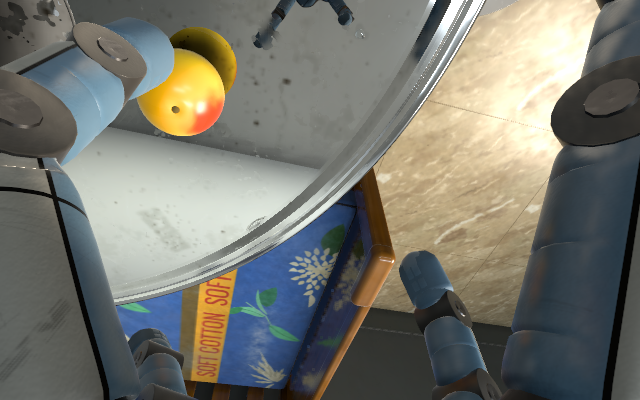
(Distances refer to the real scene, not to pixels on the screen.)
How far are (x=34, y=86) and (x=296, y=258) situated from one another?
0.85 meters

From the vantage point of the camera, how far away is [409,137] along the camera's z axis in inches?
48.59

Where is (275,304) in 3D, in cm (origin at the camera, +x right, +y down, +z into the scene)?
(-11.8, 27.7, 100.3)

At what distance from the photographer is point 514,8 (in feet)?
3.29

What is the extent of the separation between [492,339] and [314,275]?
4.330 feet

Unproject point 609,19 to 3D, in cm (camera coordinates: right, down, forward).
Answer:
(5.2, -3.2, 6.7)

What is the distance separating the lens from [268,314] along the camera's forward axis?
1030 millimetres

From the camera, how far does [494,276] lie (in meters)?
1.67

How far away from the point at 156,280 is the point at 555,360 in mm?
536

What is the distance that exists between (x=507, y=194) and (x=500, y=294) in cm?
60.4

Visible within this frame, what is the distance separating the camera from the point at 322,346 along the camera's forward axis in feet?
3.11

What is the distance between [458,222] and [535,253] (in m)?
1.51

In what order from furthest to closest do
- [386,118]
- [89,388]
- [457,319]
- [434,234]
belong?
[434,234] > [386,118] > [457,319] > [89,388]

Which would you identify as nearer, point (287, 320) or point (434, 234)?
point (287, 320)

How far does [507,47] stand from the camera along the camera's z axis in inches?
41.89

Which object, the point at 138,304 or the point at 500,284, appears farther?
the point at 500,284

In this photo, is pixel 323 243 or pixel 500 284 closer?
pixel 323 243

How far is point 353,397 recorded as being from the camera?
4.717 ft

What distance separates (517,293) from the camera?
1751 millimetres

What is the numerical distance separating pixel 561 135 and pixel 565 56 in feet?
4.21

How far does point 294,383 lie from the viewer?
3.974ft

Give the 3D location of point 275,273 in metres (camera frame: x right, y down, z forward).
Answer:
(-0.109, 0.180, 0.927)

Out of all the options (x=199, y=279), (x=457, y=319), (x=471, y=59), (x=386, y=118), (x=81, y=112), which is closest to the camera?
(x=81, y=112)
